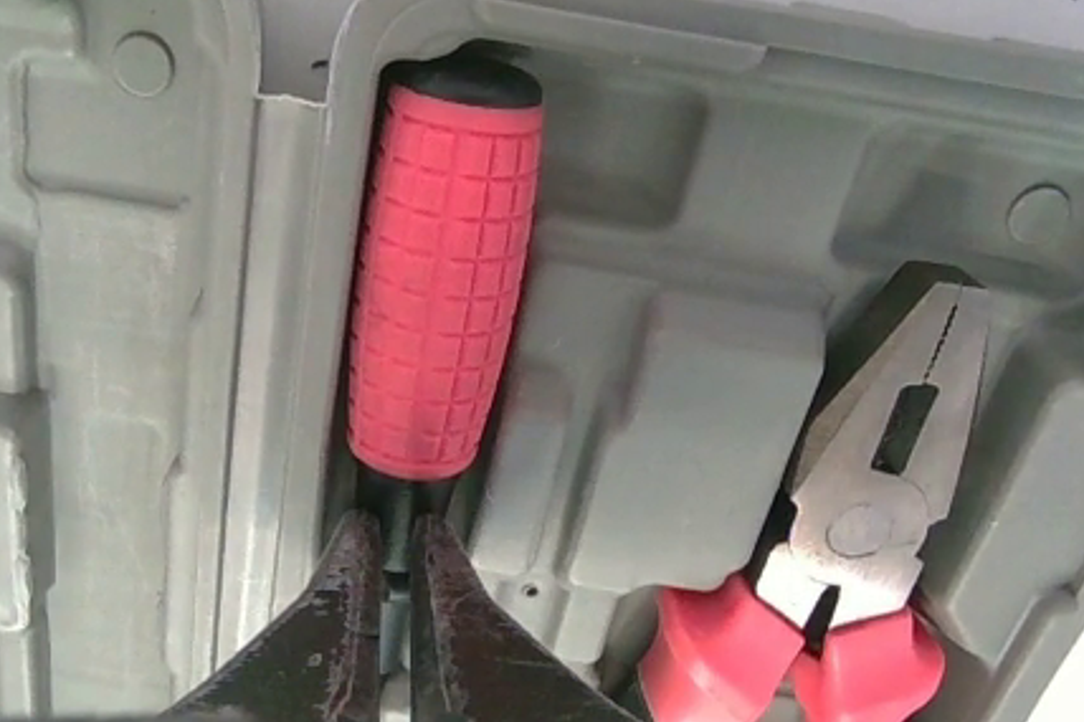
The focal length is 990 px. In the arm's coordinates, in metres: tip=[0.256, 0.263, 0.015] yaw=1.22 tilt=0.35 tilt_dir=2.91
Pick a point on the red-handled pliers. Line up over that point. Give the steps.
Red-handled pliers: pixel (819, 609)
Spot straight below the gripper: (395, 529)
Gap right in the image ≈ 0.066 m
Gap up in the image ≈ -0.013 m
Image right, in the arm's axes = (cos(yaw), sin(yaw)) = (cos(1.22), sin(1.22)) = (0.344, 0.939)
Image up, in the arm's axes = (-sin(yaw), cos(yaw)) = (-0.939, 0.344)
Move = gap right * image right + gap up * image up = 0.066 * (0.344, 0.939) + (-0.013) * (-0.939, 0.344) = (0.035, 0.058) m
Target = tip + move = (0.256, 0.263) + (0.035, 0.058) = (0.291, 0.321) m
Length of the move = sqrt(0.035^2 + 0.058^2) = 0.068 m
Lined up before the move (within 0.02 m)? 0.068 >= 0.02, so no
